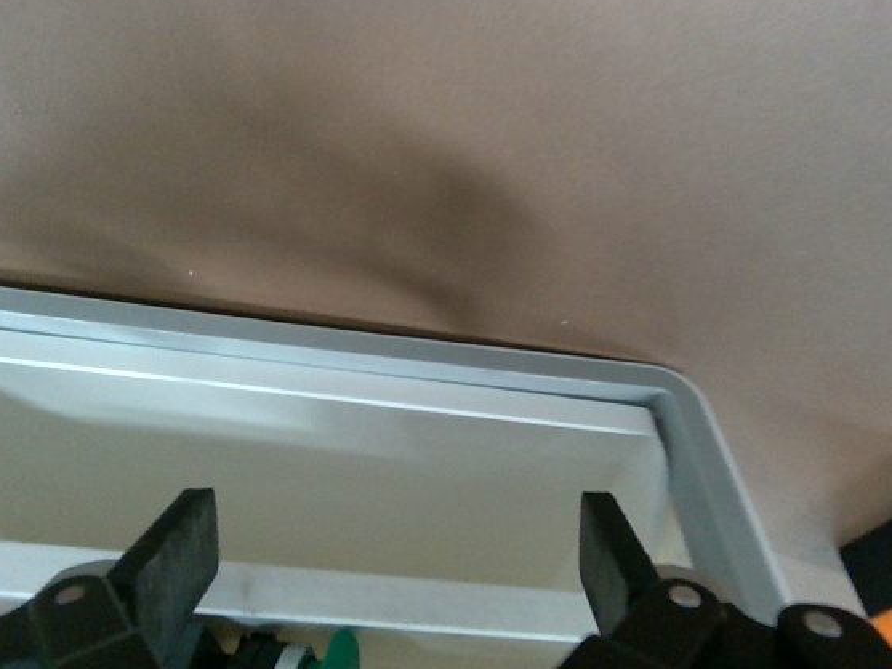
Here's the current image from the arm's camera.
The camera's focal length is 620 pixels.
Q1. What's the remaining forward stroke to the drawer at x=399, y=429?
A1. 4.9 cm.

